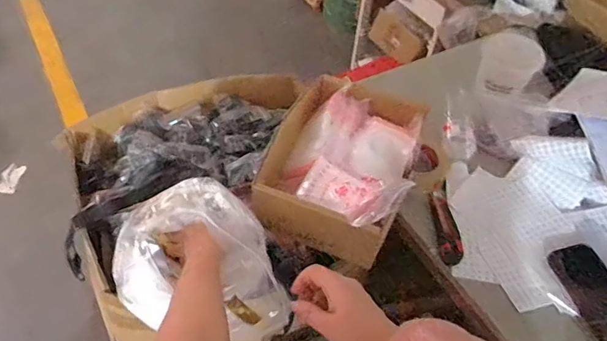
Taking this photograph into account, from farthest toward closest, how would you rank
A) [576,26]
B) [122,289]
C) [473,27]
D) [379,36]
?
[379,36], [473,27], [576,26], [122,289]

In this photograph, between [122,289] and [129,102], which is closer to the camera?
[122,289]

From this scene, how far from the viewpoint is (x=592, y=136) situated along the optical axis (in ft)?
2.95

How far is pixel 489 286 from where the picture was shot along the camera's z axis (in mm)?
821

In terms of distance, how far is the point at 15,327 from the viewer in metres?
1.66

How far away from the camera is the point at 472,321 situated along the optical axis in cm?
82.7

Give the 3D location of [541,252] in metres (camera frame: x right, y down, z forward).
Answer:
(0.404, 0.140, 0.862)

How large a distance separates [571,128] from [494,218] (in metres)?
0.22

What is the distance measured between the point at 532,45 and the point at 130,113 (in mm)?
818

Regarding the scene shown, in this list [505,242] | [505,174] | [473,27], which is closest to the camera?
[505,242]

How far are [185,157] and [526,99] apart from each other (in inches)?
26.42

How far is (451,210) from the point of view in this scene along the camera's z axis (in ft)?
2.95

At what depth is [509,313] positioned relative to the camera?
796mm

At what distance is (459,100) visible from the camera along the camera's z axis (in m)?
1.03

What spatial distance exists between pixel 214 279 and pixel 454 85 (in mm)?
708

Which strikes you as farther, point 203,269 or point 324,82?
point 324,82

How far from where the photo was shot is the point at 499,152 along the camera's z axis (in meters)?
0.98

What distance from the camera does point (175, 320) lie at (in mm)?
477

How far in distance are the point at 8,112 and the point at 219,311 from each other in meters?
2.32

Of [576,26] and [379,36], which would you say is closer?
[576,26]

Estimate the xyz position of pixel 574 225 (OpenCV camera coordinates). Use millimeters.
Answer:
(472, 97, 891)

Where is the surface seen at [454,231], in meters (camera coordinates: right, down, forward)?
(0.262, 0.107, 0.871)

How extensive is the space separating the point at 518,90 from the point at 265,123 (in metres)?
0.50
